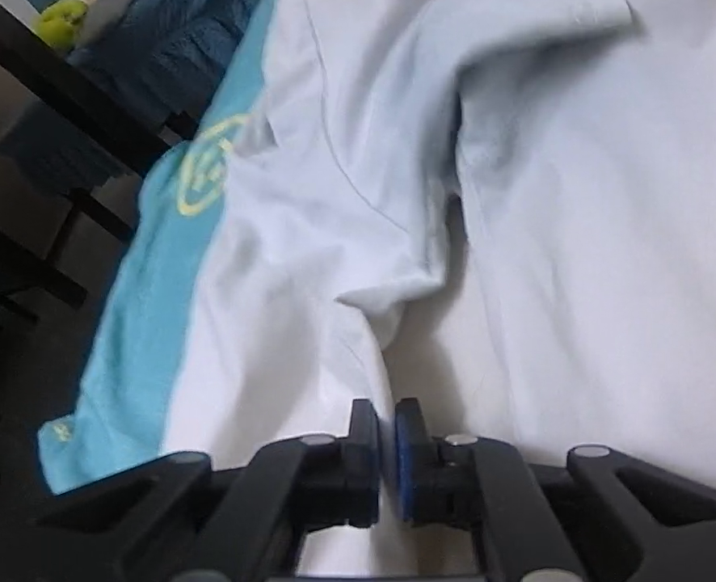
Query: How do the dark desk @ <44, 78> and the shirt @ <691, 172> compare, which is closer to the camera?
Result: the shirt
Query: From where the camera stands, is the spot at pixel <54, 210> or the spot at pixel <58, 33> closer?
Result: the spot at pixel <58, 33>
Query: How far does the camera sit from the spot at pixel <174, 161>?
Result: roughly 44.0 cm
